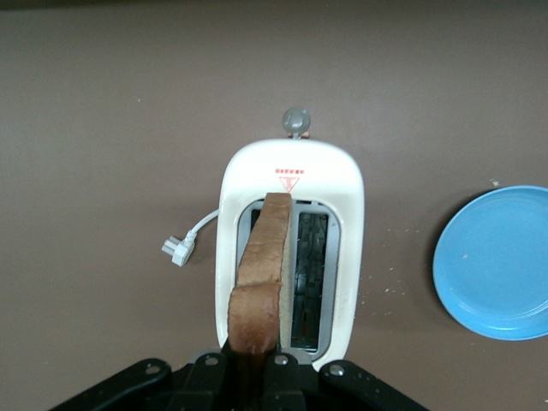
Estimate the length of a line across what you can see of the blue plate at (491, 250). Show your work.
Actual span ~ 18.7 cm
Edge pixels: (490, 192), (490, 336)
Span in pixels = 336 - 192 = 144 px
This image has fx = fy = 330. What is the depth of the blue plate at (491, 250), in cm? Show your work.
Distance = focal length * actual span / span in pixels = 330 * 18.7 / 144 = 42.9 cm
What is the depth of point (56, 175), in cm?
46.6
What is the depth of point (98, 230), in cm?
47.2
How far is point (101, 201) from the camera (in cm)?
46.6
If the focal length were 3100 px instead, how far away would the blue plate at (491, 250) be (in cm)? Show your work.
Distance = focal length * actual span / span in pixels = 3100 * 18.7 / 144 = 402.6 cm
